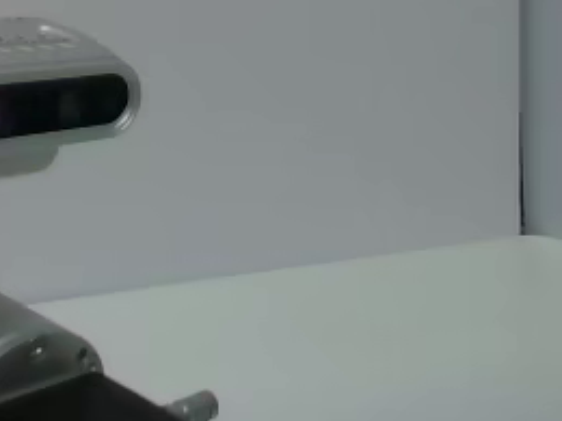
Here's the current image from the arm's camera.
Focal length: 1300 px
Less than 50 centimetres from the camera: is that where pixel (70,318) is? Yes or no? No.
I want the one farther from the camera, pixel (87,113) or pixel (530,292). Pixel (530,292).
Pixel (106,24) is how far from the camera in cm? 84 centimetres.
Is pixel (288,206) less than 40 centimetres away from where the picture was taken? Yes or no? No.
the depth at pixel (381,257) in cm? 95 centimetres.
Tell me the distance between the camera and pixel (193,152). Use cm. 88 centimetres.
